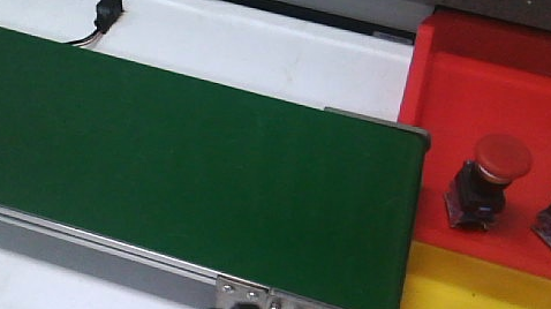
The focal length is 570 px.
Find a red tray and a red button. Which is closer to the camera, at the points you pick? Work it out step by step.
Red tray: at (483, 76), depth ≈ 52.8 cm
Red button: at (502, 155), depth ≈ 38.3 cm
Depths: 38.3 < 52.8
Closer to the camera: red button
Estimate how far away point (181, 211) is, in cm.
36.8
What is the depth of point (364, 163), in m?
0.391
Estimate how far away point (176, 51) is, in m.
0.546
